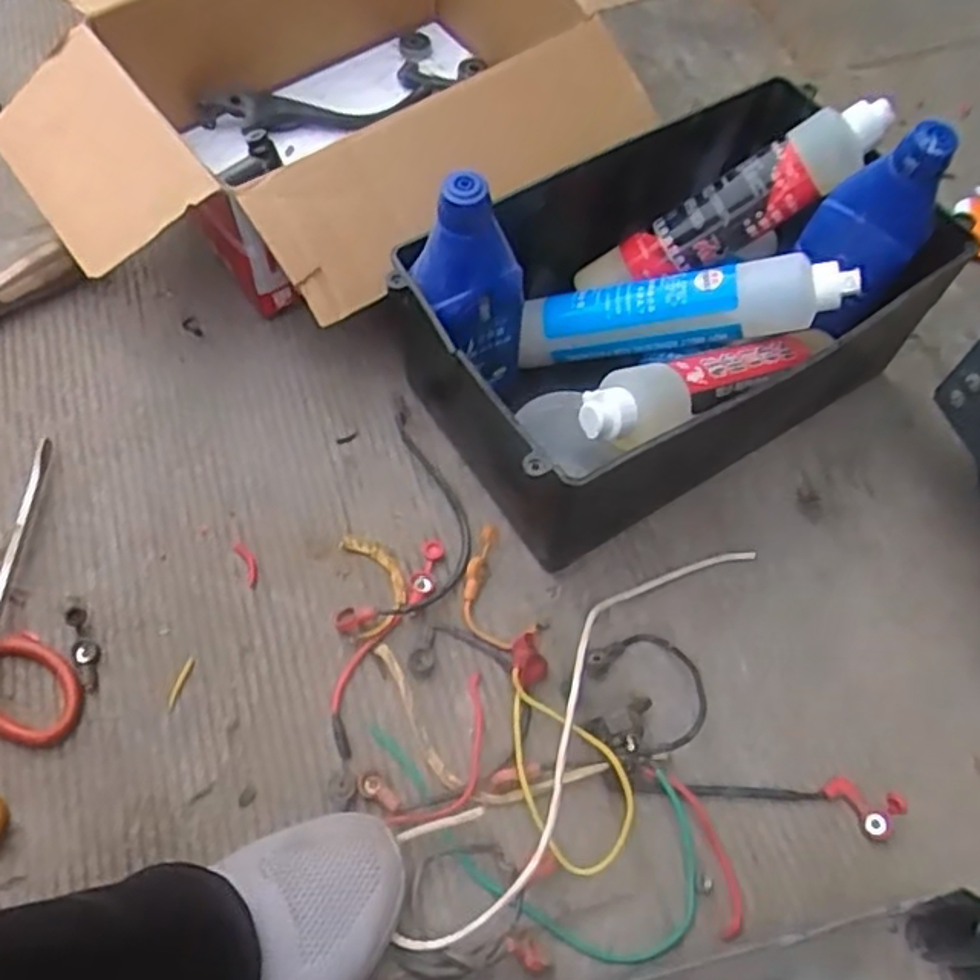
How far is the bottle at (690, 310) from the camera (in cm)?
59.9
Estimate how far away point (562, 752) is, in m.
0.516
